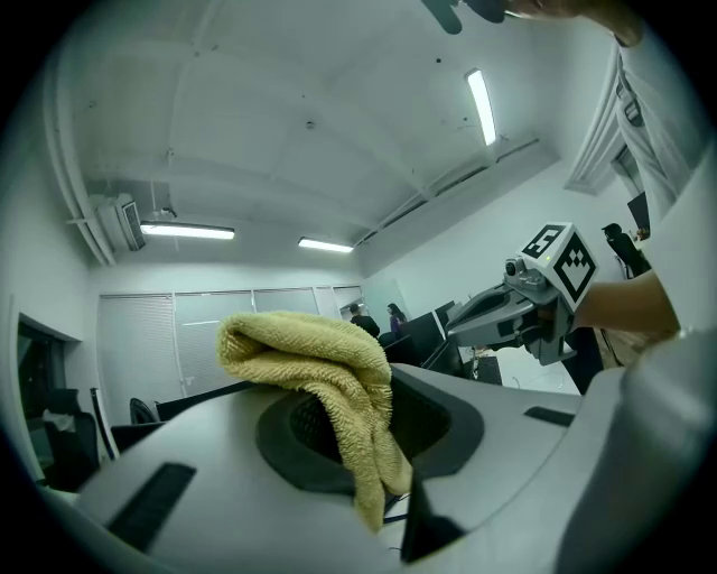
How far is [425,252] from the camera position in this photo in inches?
141.59

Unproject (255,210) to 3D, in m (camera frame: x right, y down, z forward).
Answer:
(-1.806, -1.317, 2.566)

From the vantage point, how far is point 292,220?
10.357 ft

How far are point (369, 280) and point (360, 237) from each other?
123.7cm

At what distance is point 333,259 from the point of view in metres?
4.142

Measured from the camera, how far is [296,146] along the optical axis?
178.7 centimetres

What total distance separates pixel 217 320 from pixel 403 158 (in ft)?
12.518

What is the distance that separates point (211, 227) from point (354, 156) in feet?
7.279

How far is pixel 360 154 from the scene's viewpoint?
219.5 cm

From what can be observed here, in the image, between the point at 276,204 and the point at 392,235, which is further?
the point at 392,235

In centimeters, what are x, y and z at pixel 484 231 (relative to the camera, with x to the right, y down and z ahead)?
(244.2, -104.5, 277.5)

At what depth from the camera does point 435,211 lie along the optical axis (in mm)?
3437

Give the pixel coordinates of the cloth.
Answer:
(326, 381)

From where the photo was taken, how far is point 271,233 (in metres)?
3.147

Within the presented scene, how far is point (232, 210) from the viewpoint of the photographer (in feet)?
7.672

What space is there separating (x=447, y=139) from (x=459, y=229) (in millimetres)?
1721

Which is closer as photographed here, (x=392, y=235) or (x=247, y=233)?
(x=247, y=233)
